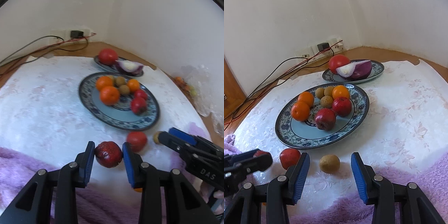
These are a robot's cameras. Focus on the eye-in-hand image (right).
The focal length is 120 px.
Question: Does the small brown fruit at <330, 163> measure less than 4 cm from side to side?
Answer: Yep.

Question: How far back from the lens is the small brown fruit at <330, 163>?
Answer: 12.7 cm.

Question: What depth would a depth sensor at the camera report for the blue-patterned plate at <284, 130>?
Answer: 20.2 cm.

